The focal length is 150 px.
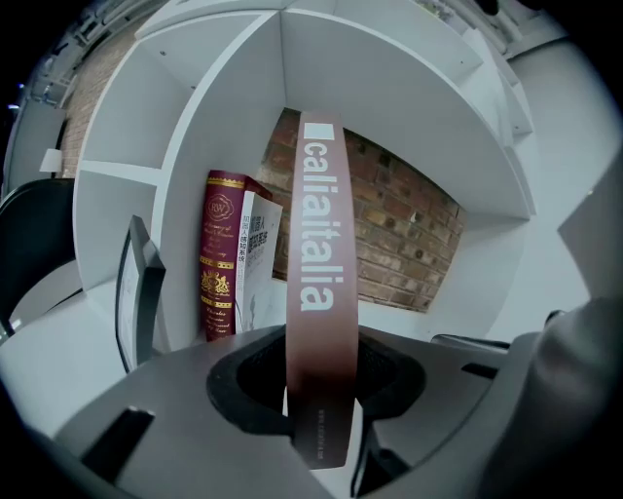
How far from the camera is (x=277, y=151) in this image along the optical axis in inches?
14.34

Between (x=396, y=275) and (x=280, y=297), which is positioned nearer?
(x=280, y=297)

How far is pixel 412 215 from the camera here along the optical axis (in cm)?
44.5

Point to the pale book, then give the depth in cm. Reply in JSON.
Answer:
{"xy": [258, 264], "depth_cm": 23.6}

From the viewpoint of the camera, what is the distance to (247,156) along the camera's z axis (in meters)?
0.223

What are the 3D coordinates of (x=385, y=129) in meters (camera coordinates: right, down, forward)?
(0.163, -0.272, 0.253)

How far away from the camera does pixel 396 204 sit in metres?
0.431

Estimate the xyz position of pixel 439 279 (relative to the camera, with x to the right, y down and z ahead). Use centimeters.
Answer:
(55.9, 12.6, 52.7)

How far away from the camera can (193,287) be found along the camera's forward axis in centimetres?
17.8

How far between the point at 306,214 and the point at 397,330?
0.537 m

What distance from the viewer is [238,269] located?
0.159 m

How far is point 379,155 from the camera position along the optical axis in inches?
15.32

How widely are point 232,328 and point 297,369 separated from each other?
18.9 cm

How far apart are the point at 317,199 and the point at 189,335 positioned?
0.288 m

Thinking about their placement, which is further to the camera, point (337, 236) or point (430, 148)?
point (430, 148)

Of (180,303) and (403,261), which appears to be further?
(403,261)

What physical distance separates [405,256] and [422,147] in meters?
0.355

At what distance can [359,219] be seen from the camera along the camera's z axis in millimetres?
432
